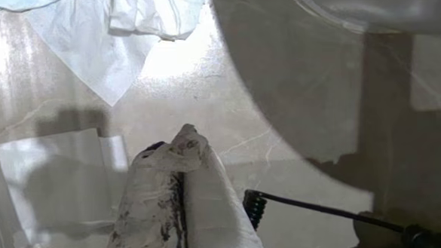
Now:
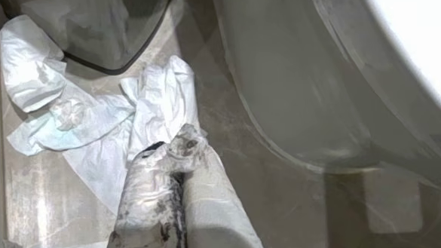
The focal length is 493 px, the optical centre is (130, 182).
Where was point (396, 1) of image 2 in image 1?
out of view
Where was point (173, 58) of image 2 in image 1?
out of view
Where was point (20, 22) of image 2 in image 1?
out of view
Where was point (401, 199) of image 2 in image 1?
out of view
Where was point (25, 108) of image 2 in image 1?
out of view
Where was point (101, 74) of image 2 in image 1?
out of view
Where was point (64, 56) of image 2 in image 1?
out of view
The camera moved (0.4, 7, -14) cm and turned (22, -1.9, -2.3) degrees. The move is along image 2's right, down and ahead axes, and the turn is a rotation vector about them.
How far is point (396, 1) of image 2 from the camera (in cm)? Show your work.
In image 1: out of view, so can't triangulate
Depth by eye: about 25.2 cm
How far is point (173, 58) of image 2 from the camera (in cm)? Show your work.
In image 1: out of view, so can't triangulate
Depth by eye: about 71.8 cm
